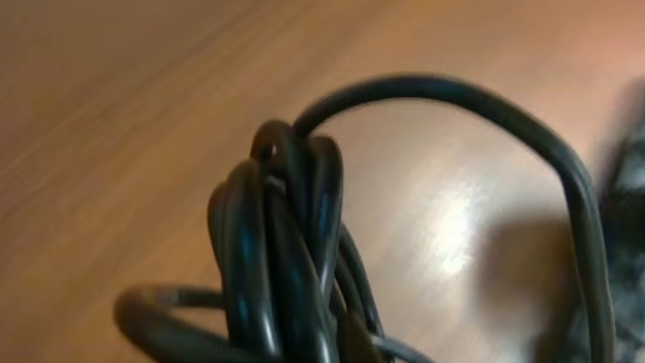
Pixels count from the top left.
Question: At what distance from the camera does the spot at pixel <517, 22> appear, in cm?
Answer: About 48 cm from the camera.

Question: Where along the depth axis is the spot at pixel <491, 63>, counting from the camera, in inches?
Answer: About 18 in.

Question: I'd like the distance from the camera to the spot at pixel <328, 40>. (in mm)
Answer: Close to 393 mm.

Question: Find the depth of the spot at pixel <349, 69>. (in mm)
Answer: I'd say 390 mm.

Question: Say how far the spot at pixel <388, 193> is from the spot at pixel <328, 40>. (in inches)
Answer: Somewhere around 6 in.

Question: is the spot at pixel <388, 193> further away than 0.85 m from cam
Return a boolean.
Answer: false

